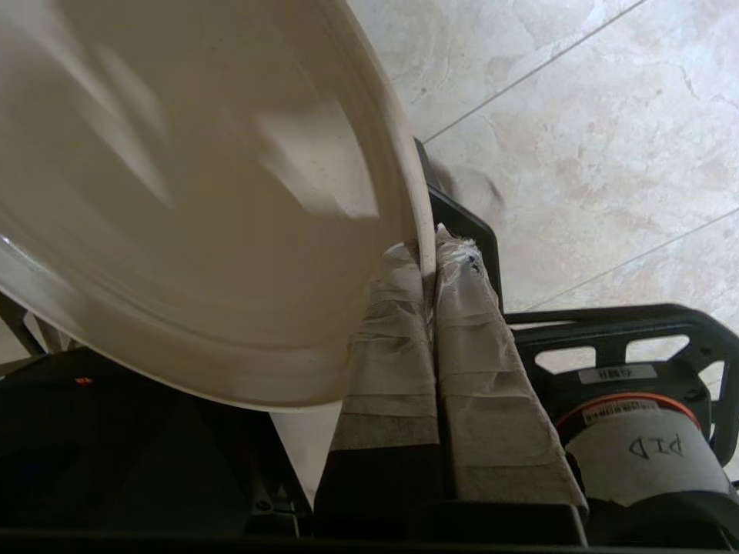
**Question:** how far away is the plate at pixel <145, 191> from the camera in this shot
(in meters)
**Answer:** Around 0.178 meters.

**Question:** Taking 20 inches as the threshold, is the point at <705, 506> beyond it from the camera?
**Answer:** no

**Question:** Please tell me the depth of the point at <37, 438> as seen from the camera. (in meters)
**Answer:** It's roughly 0.315 meters from the lens.

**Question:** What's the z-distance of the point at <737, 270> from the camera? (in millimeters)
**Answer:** Depth: 731 millimeters.

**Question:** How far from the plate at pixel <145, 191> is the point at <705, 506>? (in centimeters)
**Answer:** Close to 27.7 centimeters.

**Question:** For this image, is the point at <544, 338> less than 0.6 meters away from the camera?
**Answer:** yes

